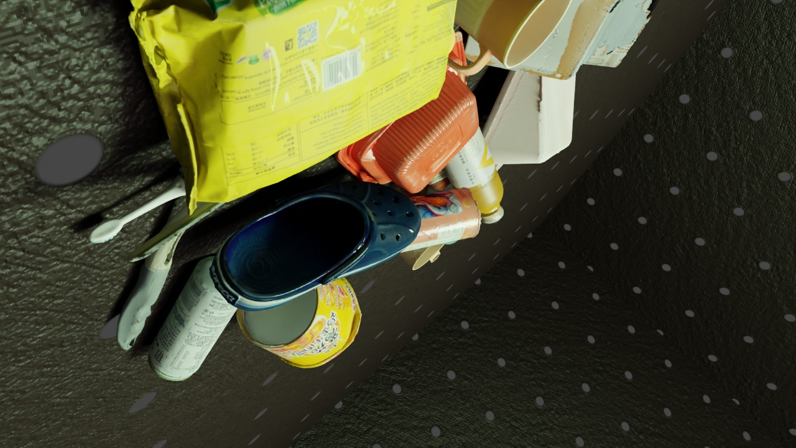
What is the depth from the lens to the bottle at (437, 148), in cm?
86.4
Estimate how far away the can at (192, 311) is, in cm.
60.8
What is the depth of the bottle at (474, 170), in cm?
79.9
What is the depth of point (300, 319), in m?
0.673
